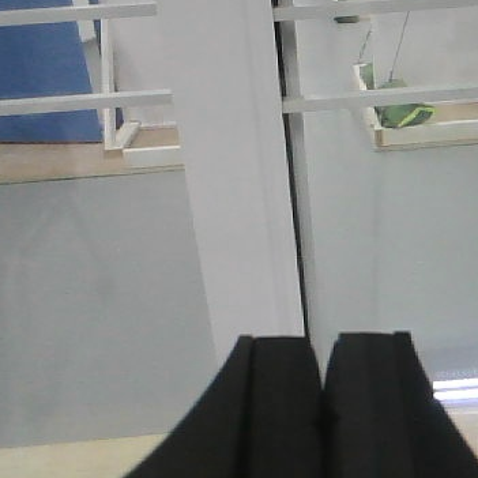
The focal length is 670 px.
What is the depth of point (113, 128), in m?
0.567
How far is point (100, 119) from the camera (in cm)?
56.3
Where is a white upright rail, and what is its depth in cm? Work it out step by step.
Pixel: (236, 117)
Opposite edges: (181, 138), (282, 122)
Apparent size = sqrt((282 - 181)^2 + (138 - 122)^2) = 102 px
Physical size: about 7.4 cm
Distance = focal length * physical size / apparent size = 670 * 7.4 / 102 = 48.6 cm
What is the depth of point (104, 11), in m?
0.526
